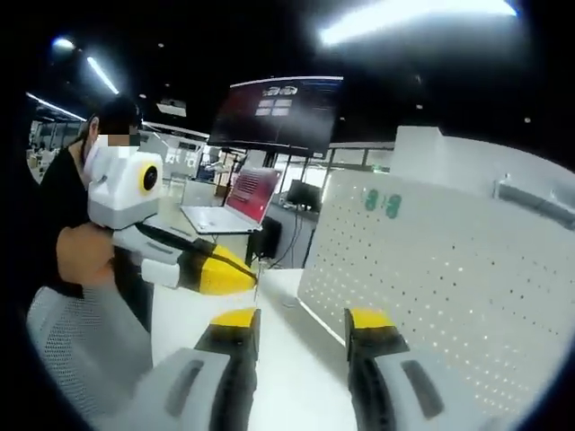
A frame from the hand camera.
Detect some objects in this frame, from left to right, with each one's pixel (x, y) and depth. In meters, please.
1. silver laptop: [245, 206], 0.807 m
2. large black monitor: [294, 116], 0.631 m
3. black computer monitor: [300, 192], 2.903 m

